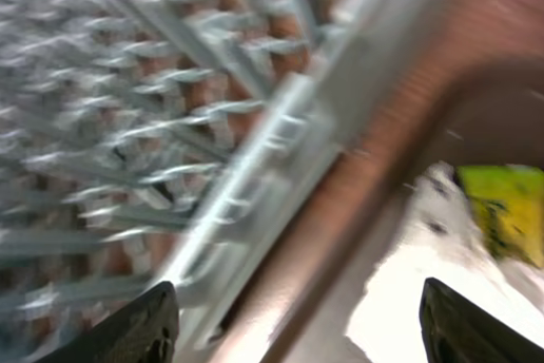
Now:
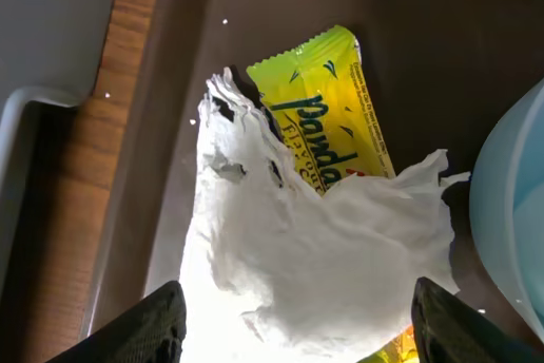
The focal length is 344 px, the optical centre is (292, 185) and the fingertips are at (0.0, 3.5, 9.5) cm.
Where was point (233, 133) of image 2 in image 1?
[443, 206]
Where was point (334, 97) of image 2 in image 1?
[518, 209]
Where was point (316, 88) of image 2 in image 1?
[507, 197]
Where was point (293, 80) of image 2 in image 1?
[492, 188]
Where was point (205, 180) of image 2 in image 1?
[410, 225]
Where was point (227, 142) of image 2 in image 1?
[437, 210]
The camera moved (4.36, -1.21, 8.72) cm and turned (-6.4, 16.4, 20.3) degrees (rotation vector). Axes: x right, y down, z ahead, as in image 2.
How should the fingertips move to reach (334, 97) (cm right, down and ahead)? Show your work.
In image 1: (518, 209)
Lens distortion: small
Without the rotation = (518, 209) rotated by (6.4, -16.4, -20.3) degrees = (388, 116)
Shift in x = 388 - 334 = 54 px
Pixels from centre = 388 - 292 = 96 px
Depth = (focal length · move right - pixels from centre · move ahead) / shift = (344 · 4.36 - 96 · 8.72) / 54 = (1499.84 - 837.12) / 54 = 662.72 / 54 = 12.3 cm
Right of the camera = (x - centre x) · depth / focal length = (334 - 292) · 12.3 / 344 = 1.5 cm
Down from the camera = (y - centre y) · depth / focal length = (97 - 185) · 12.3 / 344 = -3.1 cm
From the fingertips = (right, down, depth) - fingertips = (1.5, -3.1, 12.3) - (0.0, 3.5, 9.5) = (1.5, -6.6, 2.8) cm
Between the fingers? no
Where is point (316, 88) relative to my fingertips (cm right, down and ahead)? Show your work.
In image 1: (507, 197)
Lens distortion: small
Without the rotation = (507, 197) rotated by (6.4, -16.4, -20.3) degrees = (377, 109)
Shift in x = 377 - 316 = 61 px
Pixels from centre = 377 - 292 = 85 px
Depth = (focal length · move right - pixels from centre · move ahead) / shift = (344 · 4.36 - 85 · 8.72) / 61 = (1499.84 - 741.2) / 61 = 758.64 / 61 = 12.4 cm
Right of the camera = (x - centre x) · depth / focal length = (316 - 292) · 12.4 / 344 = 0.9 cm
Down from the camera = (y - centre y) · depth / focal length = (88 - 185) · 12.4 / 344 = -3.5 cm
From the fingertips = (right, down, depth) - fingertips = (0.9, -3.5, 12.4) - (0.0, 3.5, 9.5) = (0.9, -7.0, 2.9) cm
Between the fingers? no
